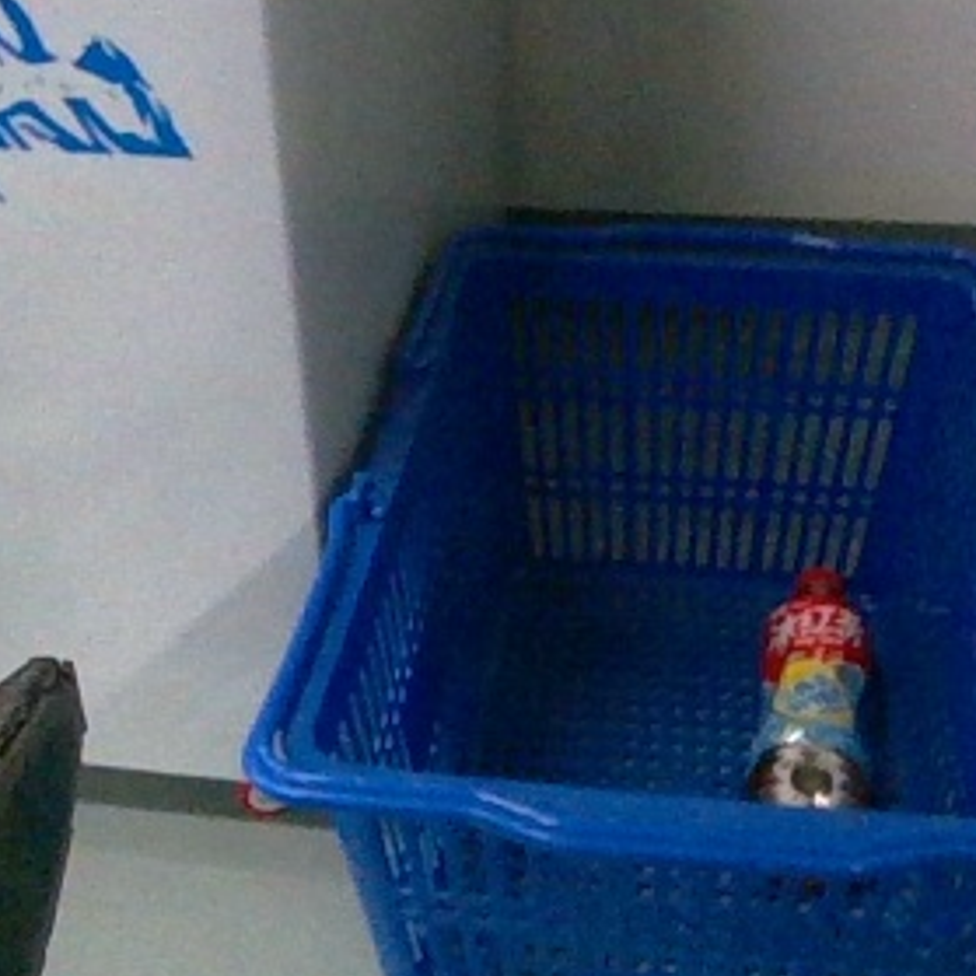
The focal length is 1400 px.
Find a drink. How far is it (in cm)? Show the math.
Location: (816, 662)
Opposite edges: (762, 686), (860, 688)
Span in the image = sqrt((860 - 762)^2 + (688 - 686)^2) = 98 px
Real span: about 5.4 cm
Distance = focal length * real span / span in the image = 1400 * 5.4 / 98 = 77.1 cm
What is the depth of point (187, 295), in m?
0.580
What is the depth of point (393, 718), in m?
0.641
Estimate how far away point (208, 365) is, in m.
0.598
